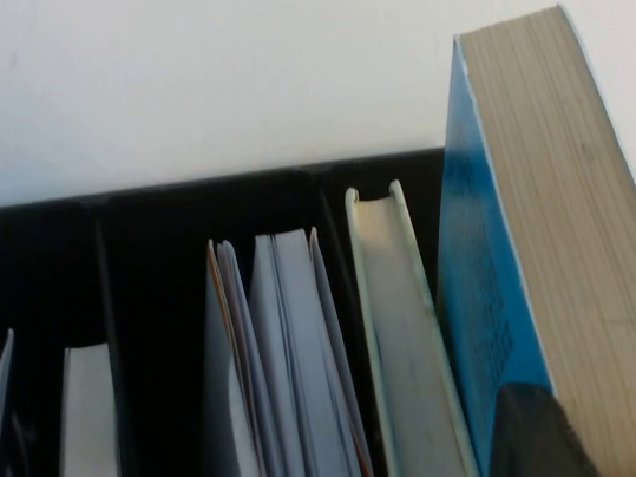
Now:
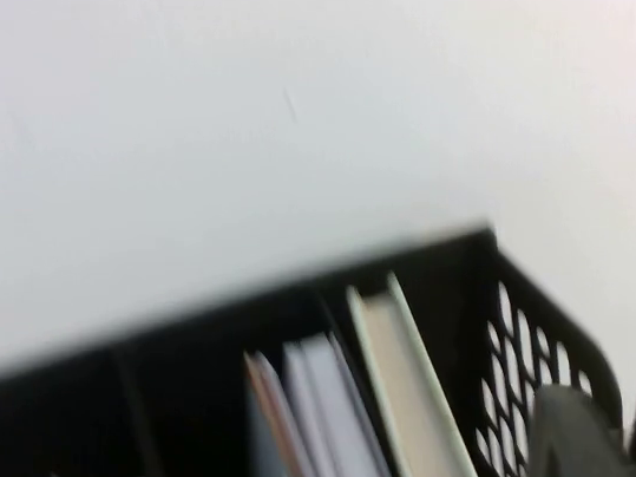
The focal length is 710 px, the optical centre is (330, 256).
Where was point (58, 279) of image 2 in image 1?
[42, 124]
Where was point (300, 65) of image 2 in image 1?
out of view
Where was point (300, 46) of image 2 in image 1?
out of view
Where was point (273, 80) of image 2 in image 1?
out of view
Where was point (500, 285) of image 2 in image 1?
hidden
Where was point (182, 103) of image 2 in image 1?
out of view
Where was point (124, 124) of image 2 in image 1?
out of view
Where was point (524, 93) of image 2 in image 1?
out of view
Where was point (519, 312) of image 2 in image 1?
hidden
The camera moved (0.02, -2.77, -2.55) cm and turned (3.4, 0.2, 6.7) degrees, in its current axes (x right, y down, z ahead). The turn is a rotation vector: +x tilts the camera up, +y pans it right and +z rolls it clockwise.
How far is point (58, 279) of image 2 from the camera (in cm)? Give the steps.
In image 1: (42, 124)
Lens distortion: small
Corrected for the turn = (42, 124) rotated by (-3.4, -0.2, -6.7) degrees = (30, 201)
Shift in y = 201 - 279 = -78 px
Pixels from centre = 201 - 256 = -55 px
Depth = (focal length * move down - pixels from centre * move ahead) / shift = (710 * (-2.77) - (-55) * (-2.55)) / (-78) = (-1966.7 - 140.25) / (-78) = -2106.95 / (-78) = 27.0 cm
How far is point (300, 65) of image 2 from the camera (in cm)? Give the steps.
In image 1: out of view, so can't triangulate
Depth ~ 27.5 cm
